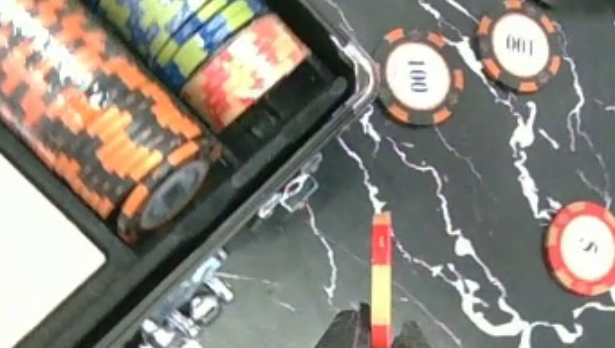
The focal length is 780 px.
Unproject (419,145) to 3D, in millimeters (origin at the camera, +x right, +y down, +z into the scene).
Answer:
(45, -11, 306)

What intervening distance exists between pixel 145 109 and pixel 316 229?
0.280 ft

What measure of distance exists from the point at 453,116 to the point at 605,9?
0.426 feet

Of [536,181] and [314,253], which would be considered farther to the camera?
[536,181]

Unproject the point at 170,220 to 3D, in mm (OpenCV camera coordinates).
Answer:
(-42, 15, 249)

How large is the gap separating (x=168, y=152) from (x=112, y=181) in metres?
0.017

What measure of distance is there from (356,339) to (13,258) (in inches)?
5.30

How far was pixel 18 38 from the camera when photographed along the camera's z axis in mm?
224

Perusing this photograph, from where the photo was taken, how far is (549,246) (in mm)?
310

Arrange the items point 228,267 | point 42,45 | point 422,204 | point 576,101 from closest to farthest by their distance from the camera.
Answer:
point 42,45 < point 228,267 < point 422,204 < point 576,101

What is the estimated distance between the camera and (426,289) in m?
0.294

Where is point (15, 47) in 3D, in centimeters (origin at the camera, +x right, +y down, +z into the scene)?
(-7.8, -3.3, 22.4)

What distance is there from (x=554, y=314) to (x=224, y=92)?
0.538 feet

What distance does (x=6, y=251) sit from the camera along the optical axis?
22.8 cm

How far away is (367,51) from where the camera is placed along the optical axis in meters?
0.308

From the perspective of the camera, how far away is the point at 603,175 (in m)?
0.329

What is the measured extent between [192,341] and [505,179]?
140 millimetres

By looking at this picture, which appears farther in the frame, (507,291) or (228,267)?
(507,291)

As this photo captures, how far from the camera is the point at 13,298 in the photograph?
225 millimetres

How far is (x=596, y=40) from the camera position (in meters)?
0.342

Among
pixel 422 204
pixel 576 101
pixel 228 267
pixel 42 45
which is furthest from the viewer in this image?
pixel 576 101

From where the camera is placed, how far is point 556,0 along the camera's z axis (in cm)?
19.1

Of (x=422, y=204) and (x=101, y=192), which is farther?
(x=422, y=204)
